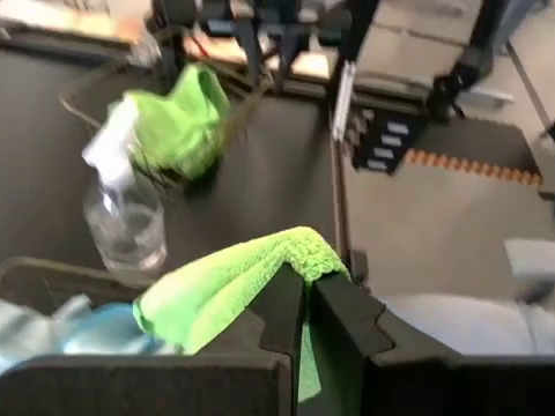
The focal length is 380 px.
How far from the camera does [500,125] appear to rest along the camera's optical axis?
2.45m

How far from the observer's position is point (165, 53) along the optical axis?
0.76 meters

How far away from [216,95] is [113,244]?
0.37 metres

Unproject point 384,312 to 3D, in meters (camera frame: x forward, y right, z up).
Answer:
(0.073, 0.021, -0.020)

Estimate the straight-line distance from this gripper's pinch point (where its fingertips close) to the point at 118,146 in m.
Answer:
0.31

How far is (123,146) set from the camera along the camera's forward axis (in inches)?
14.32

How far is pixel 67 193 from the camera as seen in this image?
1.946ft

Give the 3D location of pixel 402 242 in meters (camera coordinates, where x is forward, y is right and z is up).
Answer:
(1.767, 0.587, -0.161)

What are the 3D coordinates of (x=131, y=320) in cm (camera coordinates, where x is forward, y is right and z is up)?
(38.4, -15.3, -11.8)

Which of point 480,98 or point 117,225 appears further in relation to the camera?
point 480,98

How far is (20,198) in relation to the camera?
57.3 cm

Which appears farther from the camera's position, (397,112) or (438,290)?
(438,290)

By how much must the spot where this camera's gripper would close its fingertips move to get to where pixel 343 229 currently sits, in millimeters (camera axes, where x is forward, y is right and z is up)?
(541, 106, -17)

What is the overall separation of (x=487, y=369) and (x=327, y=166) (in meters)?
0.71

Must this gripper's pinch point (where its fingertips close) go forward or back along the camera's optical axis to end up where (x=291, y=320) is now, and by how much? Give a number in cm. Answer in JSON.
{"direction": "back", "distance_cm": 4.1}

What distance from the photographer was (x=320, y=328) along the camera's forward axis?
8.5 cm

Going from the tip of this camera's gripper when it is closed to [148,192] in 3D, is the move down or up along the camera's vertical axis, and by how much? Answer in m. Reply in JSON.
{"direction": "up", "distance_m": 0.038}

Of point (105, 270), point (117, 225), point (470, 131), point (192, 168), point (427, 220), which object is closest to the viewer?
point (117, 225)

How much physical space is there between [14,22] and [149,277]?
674 mm

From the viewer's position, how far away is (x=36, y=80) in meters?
0.73

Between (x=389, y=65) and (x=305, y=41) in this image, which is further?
(x=389, y=65)

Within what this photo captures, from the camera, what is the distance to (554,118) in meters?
2.62

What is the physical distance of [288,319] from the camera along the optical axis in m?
0.07

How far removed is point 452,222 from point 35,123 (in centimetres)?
182.0

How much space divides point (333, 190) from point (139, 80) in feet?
1.53

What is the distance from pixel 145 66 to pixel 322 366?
0.85 metres

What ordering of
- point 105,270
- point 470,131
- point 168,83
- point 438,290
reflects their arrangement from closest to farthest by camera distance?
point 105,270, point 168,83, point 438,290, point 470,131
